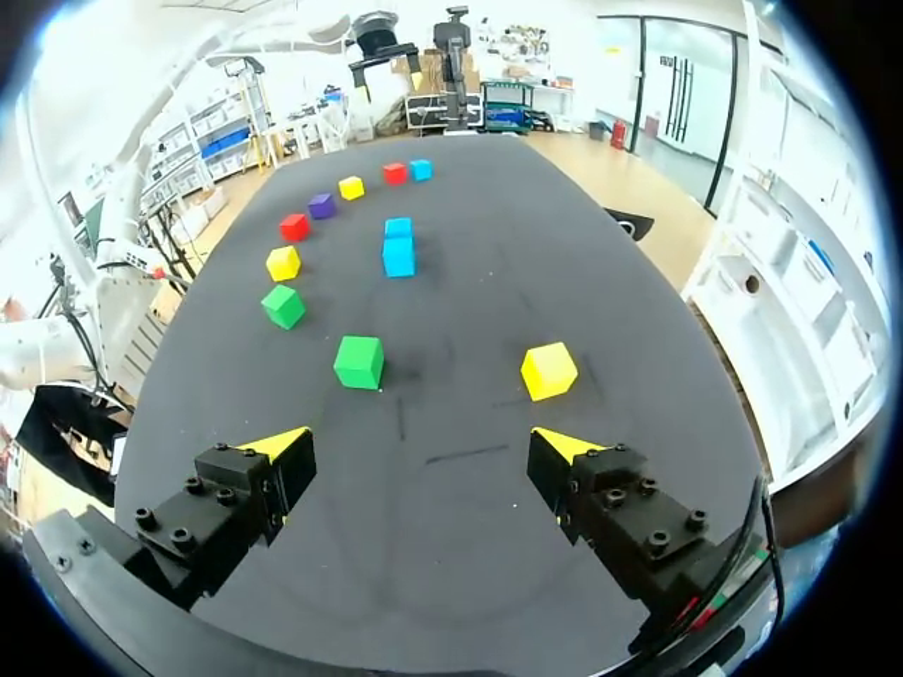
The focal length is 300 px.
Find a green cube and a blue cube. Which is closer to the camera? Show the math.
Green cube: at (359, 360), depth: about 21.5 cm
Blue cube: at (400, 264), depth: about 30.8 cm
Depths: 21.5 < 30.8
Answer: green cube
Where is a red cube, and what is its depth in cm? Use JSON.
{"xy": [297, 229], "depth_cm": 37.9}
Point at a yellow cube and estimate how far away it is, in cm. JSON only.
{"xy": [546, 370], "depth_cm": 19.9}
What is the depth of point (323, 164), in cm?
62.8
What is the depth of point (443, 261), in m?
0.331
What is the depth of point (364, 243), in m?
0.367
